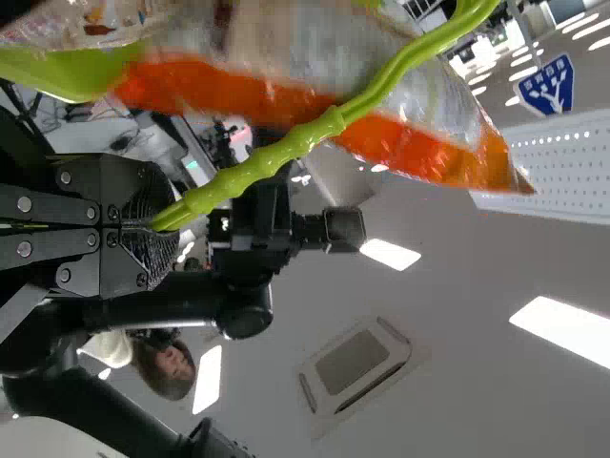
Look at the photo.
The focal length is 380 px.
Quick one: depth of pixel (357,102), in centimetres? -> 16.2
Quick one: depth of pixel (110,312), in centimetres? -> 46.3
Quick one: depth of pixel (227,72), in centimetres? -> 15.7
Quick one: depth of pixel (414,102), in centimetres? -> 17.4
